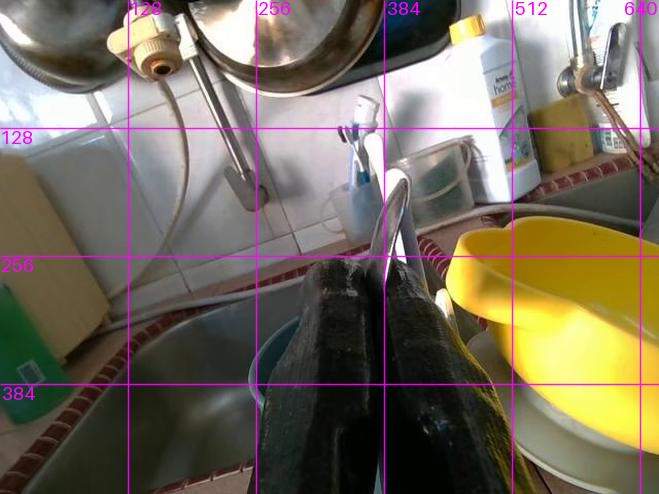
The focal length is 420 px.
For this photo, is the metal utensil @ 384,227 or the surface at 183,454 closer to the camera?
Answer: metal utensil @ 384,227
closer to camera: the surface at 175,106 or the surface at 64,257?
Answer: surface at 175,106
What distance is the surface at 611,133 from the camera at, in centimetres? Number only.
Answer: 55.6
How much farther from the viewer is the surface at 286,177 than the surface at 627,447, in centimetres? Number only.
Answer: 48.1
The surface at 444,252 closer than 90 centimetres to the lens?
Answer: yes
